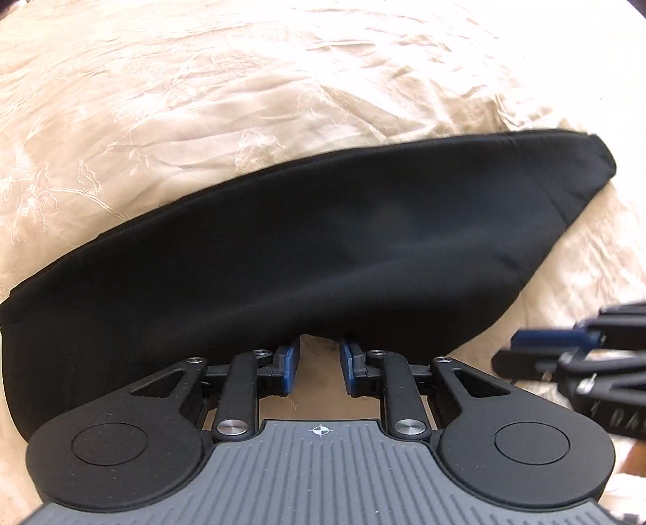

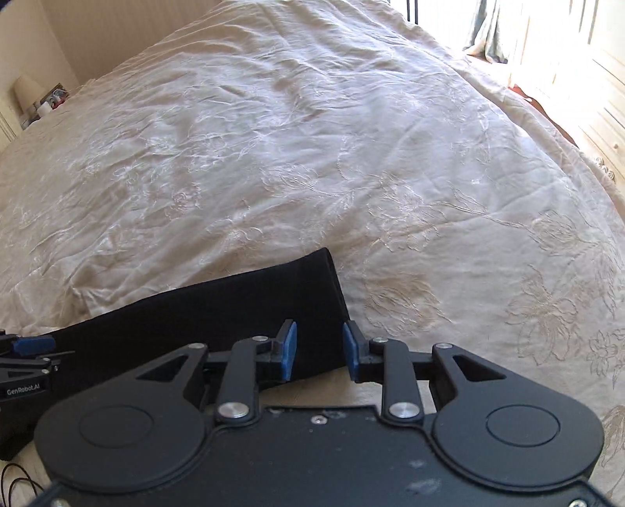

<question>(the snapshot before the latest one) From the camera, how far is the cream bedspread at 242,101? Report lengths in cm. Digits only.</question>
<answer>23.1</answer>
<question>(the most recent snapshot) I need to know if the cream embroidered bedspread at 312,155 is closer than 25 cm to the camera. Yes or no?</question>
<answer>No</answer>
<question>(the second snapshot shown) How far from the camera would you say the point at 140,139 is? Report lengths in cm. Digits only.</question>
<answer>40.9</answer>
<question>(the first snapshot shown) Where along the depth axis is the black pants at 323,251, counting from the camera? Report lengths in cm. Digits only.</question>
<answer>19.3</answer>
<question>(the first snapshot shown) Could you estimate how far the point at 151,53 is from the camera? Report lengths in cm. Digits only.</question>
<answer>25.2</answer>
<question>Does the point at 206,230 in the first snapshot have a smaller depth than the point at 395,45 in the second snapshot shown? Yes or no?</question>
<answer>Yes</answer>
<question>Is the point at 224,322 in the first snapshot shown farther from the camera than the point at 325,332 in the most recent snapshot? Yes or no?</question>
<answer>No</answer>
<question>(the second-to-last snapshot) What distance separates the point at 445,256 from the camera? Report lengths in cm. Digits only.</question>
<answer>19.5</answer>
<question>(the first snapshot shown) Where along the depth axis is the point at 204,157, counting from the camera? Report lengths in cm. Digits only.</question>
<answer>20.6</answer>
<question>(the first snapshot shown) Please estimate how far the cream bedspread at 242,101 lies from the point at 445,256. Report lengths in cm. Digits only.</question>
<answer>21.2</answer>
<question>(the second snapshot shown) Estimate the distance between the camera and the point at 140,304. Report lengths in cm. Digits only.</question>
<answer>22.7</answer>
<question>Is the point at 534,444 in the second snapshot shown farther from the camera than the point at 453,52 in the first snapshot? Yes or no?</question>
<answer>No</answer>
